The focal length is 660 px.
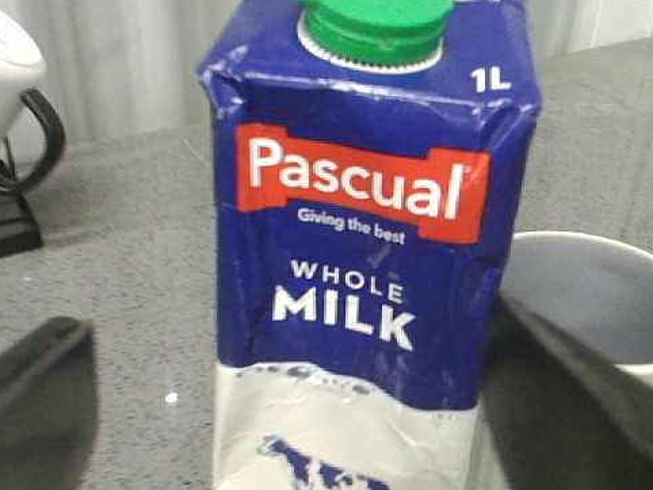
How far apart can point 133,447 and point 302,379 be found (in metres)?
0.167

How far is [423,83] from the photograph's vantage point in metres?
0.124

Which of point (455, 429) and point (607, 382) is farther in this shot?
point (455, 429)

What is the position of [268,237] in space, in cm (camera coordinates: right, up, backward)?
(-1.2, 0.2, -14.3)

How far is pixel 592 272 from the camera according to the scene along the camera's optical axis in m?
0.273

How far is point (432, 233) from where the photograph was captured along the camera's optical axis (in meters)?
0.136

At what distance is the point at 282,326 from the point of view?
6.19 inches

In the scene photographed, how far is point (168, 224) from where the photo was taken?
1.546 feet

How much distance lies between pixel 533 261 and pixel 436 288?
145 millimetres

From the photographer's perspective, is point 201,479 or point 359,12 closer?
point 359,12

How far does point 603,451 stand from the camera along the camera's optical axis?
3.20 inches

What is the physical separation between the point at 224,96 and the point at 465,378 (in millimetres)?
82

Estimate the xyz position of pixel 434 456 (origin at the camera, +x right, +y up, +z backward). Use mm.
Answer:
(27, -53, -172)

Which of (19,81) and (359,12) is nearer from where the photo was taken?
(359,12)

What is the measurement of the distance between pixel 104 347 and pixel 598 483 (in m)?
0.315

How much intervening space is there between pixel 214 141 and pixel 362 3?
1.56 inches

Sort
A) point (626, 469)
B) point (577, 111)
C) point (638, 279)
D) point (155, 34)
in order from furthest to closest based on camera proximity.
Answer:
point (577, 111) > point (155, 34) > point (638, 279) > point (626, 469)

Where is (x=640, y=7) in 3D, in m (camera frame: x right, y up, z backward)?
(0.411, 0.313, -0.888)

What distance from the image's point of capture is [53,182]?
52.3 centimetres

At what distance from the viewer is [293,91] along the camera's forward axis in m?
0.124

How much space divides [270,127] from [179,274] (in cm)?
30.3

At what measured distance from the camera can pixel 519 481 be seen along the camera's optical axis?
100mm

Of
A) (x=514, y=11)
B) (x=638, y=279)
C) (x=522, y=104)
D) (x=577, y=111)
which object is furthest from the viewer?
(x=577, y=111)
